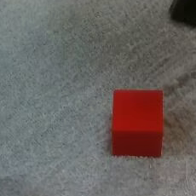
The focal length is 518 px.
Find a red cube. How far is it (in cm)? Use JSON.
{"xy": [137, 123], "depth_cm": 29.4}
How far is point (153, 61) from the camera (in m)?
0.360
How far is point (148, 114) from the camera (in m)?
0.295
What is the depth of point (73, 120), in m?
0.340
